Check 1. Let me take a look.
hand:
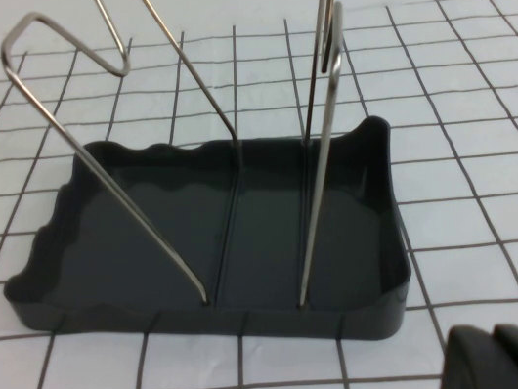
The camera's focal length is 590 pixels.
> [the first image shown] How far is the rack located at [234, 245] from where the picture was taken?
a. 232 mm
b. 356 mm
b.
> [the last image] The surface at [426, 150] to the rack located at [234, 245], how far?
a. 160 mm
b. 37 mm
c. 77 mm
a.
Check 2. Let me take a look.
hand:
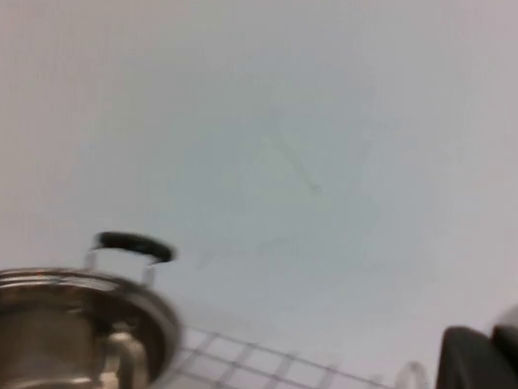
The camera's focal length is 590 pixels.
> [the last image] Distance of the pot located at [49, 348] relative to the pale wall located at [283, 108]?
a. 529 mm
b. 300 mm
b.
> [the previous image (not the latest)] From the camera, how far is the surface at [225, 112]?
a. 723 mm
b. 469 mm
b.
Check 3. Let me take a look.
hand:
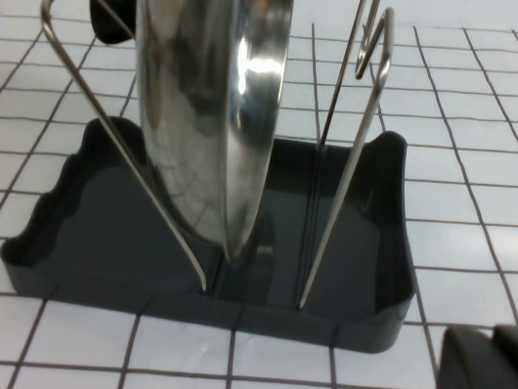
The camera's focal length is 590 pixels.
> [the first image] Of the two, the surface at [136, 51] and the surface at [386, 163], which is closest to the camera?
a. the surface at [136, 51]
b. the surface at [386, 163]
b.
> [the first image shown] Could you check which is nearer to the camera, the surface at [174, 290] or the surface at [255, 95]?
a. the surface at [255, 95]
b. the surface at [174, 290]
b.
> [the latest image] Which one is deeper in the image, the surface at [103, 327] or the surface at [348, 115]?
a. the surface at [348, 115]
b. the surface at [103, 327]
a.
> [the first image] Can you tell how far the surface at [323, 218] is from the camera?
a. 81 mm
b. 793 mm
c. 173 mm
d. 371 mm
d.
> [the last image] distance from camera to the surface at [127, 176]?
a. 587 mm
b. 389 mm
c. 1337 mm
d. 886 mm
b.
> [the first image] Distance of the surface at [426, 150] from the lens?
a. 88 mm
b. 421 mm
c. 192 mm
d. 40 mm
b.
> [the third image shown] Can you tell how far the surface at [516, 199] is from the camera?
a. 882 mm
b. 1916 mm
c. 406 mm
c.
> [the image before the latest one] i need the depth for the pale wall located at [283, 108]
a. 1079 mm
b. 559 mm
b.
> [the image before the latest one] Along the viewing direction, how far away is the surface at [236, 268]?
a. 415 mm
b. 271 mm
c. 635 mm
c.
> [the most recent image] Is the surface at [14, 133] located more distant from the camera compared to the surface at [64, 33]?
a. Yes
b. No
b.
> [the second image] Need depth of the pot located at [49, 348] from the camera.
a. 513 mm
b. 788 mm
a.
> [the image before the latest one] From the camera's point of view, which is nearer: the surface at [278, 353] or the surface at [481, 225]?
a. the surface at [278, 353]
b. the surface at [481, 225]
b.
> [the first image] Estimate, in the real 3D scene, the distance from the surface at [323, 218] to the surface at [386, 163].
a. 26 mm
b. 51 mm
b.
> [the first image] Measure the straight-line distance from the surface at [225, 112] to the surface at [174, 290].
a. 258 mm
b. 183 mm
b.
